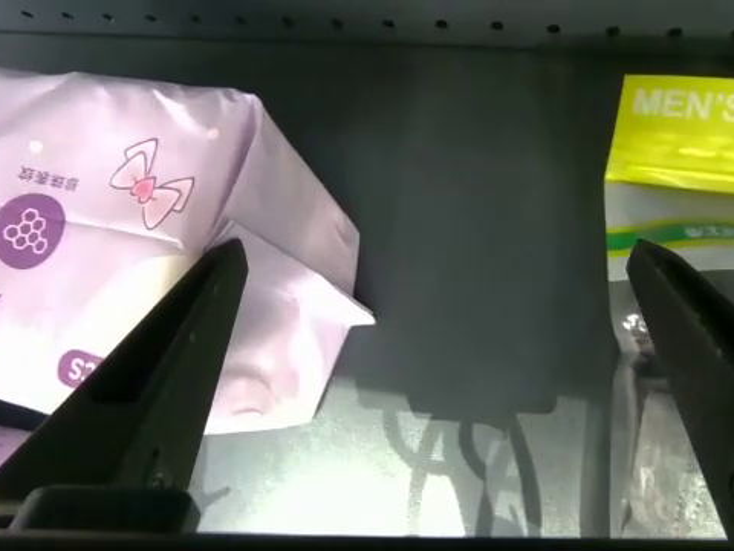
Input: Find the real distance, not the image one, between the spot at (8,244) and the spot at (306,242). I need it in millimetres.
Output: 77 millimetres
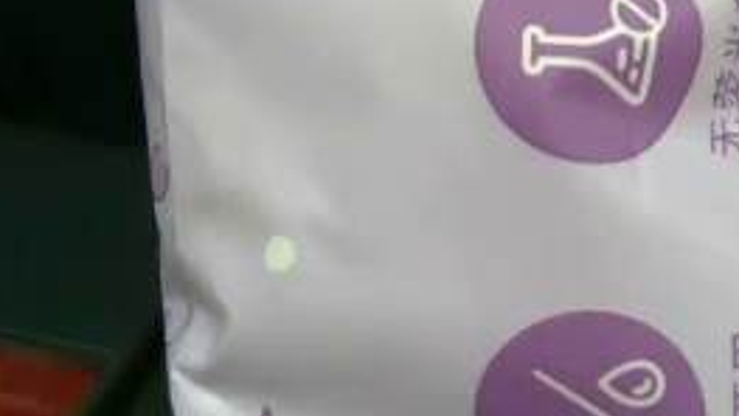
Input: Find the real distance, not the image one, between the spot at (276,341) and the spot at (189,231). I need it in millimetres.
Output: 13 millimetres
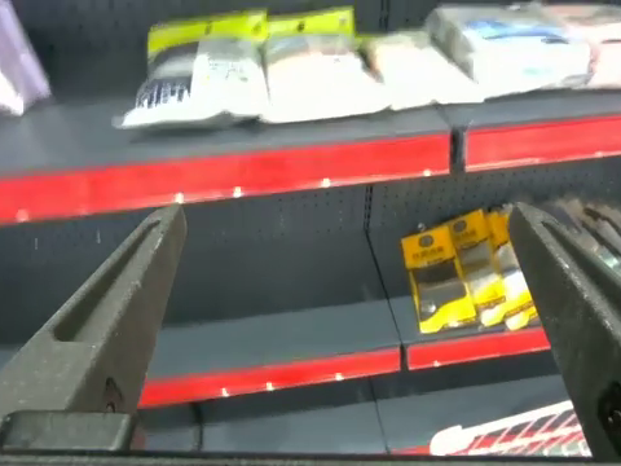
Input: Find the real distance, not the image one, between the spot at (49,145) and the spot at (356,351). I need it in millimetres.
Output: 531 millimetres
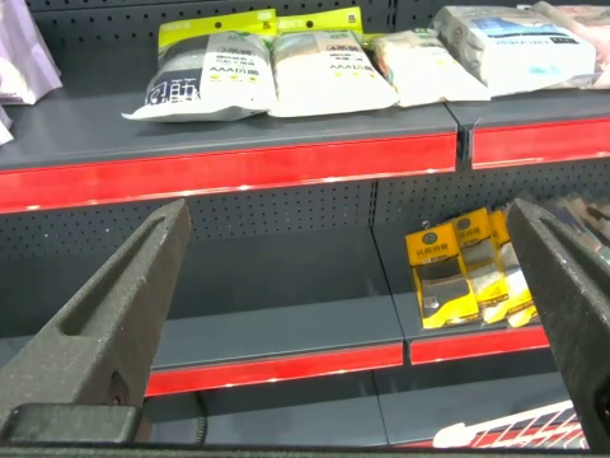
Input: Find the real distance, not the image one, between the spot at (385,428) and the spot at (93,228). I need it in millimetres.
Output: 789 millimetres
